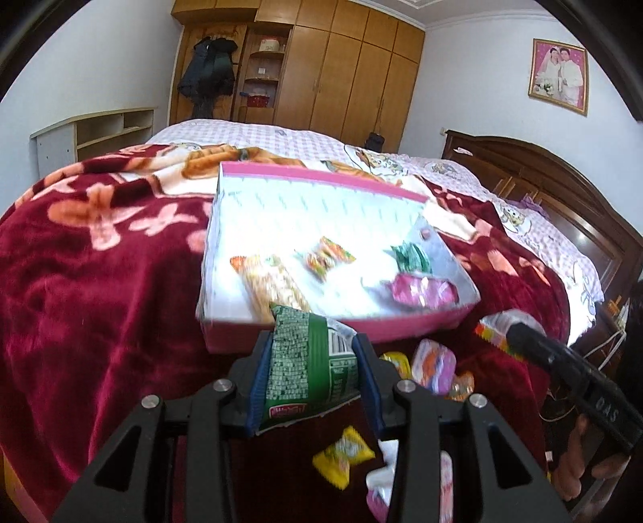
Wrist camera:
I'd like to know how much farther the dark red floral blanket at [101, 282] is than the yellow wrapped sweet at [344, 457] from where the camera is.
1.2 in
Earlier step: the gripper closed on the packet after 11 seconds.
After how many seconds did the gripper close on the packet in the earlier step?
The gripper closed on the packet after 11 seconds.
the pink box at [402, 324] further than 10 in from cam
nope
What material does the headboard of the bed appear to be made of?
The headboard appears to be made of dark wood.
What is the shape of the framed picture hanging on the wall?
Rectangular.
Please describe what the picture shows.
A black gripper holds a green packet in front of an open pink-and-white box of wrapped snacks on a bed in a bedroom, with more wrapped items lying outside the box.
